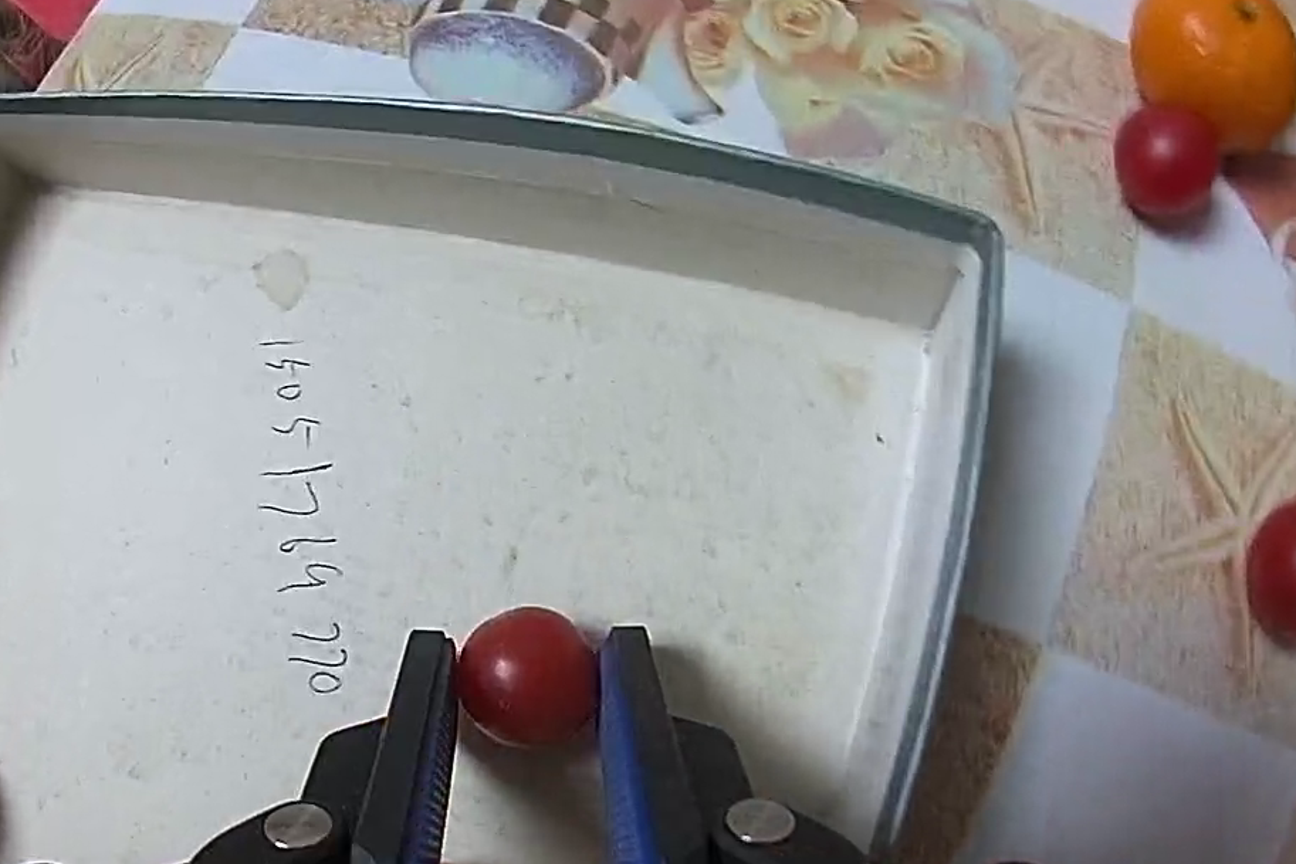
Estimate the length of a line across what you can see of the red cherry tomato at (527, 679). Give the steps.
True size ≈ 1.9 cm
Opposite edges: (527, 607), (527, 745)
Size in the image = 745 - 607 = 138 px
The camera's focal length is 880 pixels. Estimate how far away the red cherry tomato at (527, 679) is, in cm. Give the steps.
Distance = focal length * true size / size in the image = 880 * 1.9 / 138 = 12.1 cm
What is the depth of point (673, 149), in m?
0.116
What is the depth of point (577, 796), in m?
0.124
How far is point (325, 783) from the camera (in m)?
0.088
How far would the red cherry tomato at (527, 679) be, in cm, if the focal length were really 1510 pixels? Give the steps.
Distance = focal length * true size / size in the image = 1510 * 1.9 / 138 = 20.8 cm
